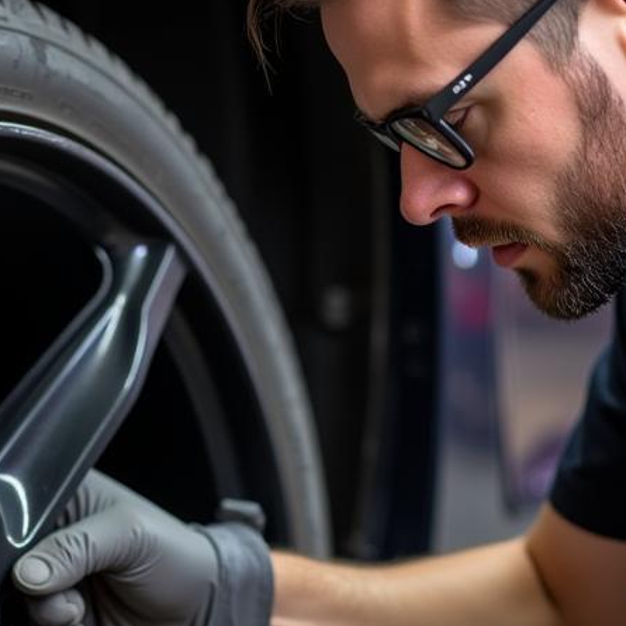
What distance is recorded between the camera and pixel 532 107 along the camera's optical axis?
1.04 meters

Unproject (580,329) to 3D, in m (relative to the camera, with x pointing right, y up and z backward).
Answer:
(0.29, -0.02, -1.69)

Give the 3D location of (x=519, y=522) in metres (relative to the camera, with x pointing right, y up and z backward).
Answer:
(0.22, -0.22, -1.63)

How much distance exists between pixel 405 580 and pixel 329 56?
0.50 meters

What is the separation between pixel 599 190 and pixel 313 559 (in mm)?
484

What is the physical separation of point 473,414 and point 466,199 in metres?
0.45

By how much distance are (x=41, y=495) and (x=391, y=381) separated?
18.7 inches

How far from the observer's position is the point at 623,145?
1.06m

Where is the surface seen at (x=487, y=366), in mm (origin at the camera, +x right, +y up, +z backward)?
(168, -52, -1517)

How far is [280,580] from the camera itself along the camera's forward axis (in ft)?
4.40

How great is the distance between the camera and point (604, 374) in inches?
56.1

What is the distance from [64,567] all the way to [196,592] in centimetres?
16

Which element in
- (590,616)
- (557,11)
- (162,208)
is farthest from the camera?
(590,616)

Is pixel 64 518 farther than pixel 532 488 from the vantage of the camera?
No

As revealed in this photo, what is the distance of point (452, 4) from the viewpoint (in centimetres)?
103

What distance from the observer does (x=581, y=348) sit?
1697 mm

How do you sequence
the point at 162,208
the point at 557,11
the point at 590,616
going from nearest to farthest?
1. the point at 557,11
2. the point at 162,208
3. the point at 590,616

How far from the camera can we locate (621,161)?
1061mm

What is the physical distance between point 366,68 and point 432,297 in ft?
1.37

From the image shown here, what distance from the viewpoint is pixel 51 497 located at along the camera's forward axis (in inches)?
44.6

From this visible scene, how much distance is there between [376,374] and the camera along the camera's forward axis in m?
1.53

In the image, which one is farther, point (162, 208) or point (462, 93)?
point (162, 208)
